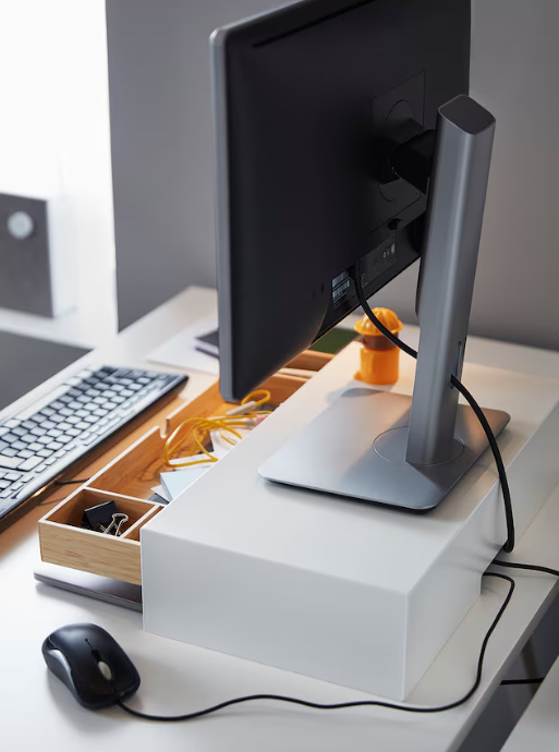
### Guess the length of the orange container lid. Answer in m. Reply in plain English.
The longest visible dimension of the orange container lid is 0.05 m.

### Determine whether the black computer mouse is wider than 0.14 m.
no

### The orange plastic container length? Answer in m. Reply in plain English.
The estimated length of the orange plastic container is 0.08 m.

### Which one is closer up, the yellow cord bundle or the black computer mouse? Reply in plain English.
Looking at the yellow cord bundle and the black computer mouse, the camera sits closer to the black computer mouse.

